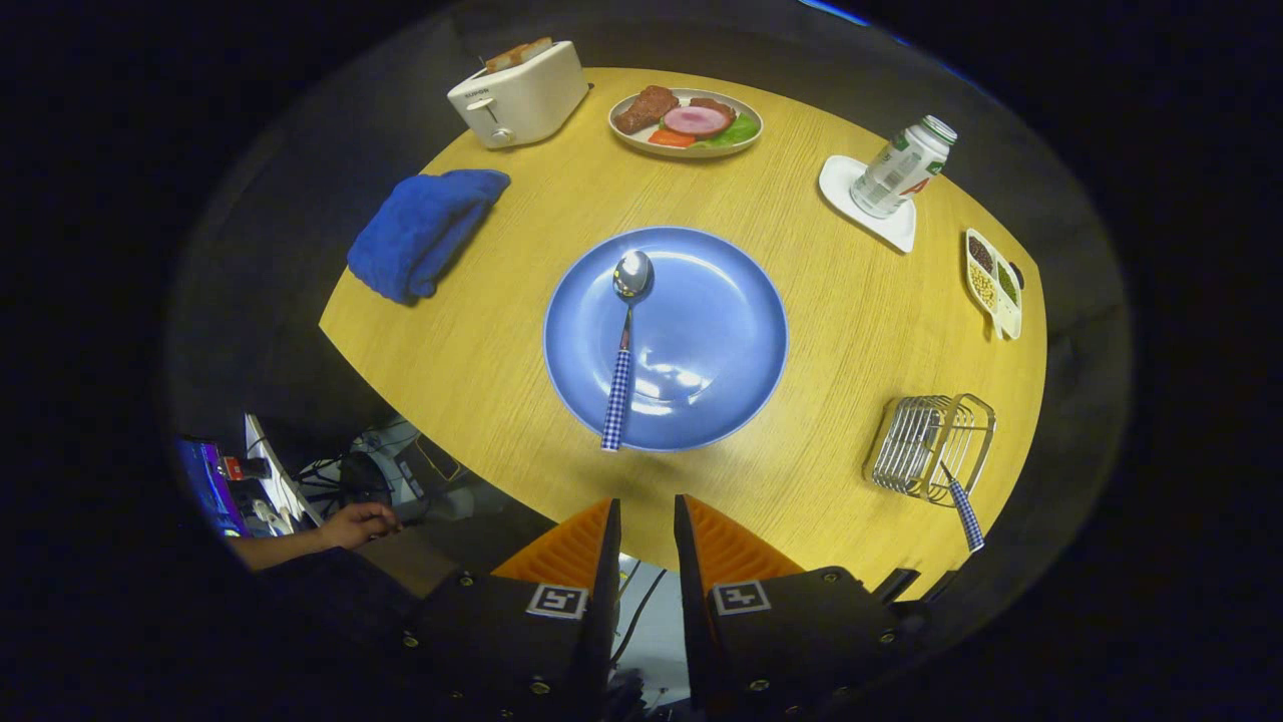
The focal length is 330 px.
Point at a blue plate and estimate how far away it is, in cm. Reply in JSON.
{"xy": [722, 341], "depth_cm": 27.7}
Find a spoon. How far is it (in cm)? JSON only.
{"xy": [623, 346], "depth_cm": 27.1}
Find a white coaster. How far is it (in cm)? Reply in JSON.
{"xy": [841, 185], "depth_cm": 28.8}
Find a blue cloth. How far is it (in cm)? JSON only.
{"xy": [427, 231], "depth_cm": 25.1}
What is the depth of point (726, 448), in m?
0.272
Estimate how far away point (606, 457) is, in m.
0.279
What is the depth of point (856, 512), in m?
0.256
